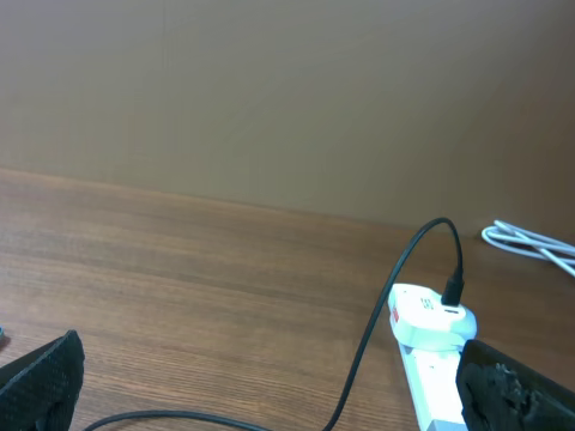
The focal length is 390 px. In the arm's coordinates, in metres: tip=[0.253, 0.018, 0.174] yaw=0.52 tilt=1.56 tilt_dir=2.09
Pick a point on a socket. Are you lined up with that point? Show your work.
Socket: at (433, 341)
Spot straight below the gripper: below the picture
Gap right in the picture ≈ 0.157 m
Gap up in the picture ≈ 0.186 m
Picture right, in the arm's axes = (cos(yaw), sin(yaw)) = (cos(0.52), sin(0.52)) = (0.868, 0.497)
Picture up, in the arm's axes = (-sin(yaw), cos(yaw)) = (-0.497, 0.868)
Move = gap right × picture right + gap up × picture up = 0.157 × (0.868, 0.497) + 0.186 × (-0.497, 0.868) = (0.044, 0.239) m
Target = tip + move = (0.253, 0.018) + (0.044, 0.239) = (0.297, 0.257) m
Length of the move = √(0.044² + 0.239²) = 0.243 m
Lined up (within 0.02 m)? 0.243 ≥ 0.02, so no
